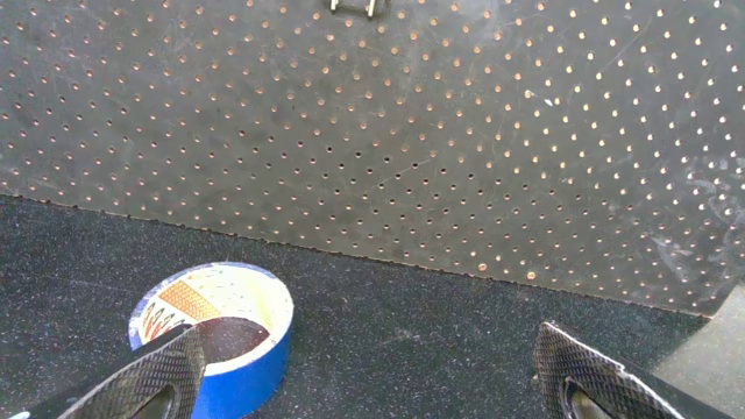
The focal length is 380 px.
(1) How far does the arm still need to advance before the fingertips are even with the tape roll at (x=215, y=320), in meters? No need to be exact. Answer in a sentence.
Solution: Depth-wise, along the approach, the tape roll at (x=215, y=320) lies in front of the fingers by 0.12 meters.
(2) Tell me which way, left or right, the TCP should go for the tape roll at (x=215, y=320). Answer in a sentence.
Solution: In the photo, the tape roll at (x=215, y=320) is found to the left of the gripper.
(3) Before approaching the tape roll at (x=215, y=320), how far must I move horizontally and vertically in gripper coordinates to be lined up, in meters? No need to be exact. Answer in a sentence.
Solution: The sideways and vertical offset from the gripper's axis to the tape roll at (x=215, y=320) is 0.11 meters left and 0.12 meters down.
